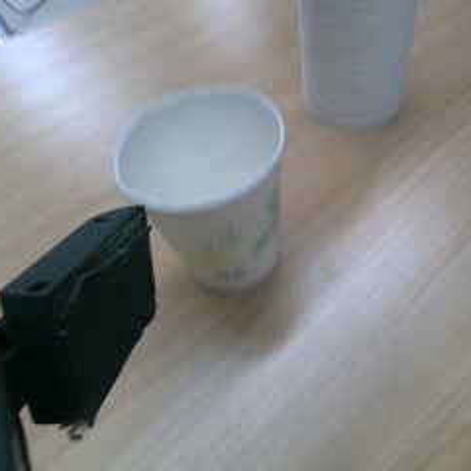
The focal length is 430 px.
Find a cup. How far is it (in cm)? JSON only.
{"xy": [199, 152], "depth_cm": 20.5}
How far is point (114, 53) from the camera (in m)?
0.366
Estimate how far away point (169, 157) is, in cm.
19.7
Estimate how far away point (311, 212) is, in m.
0.250
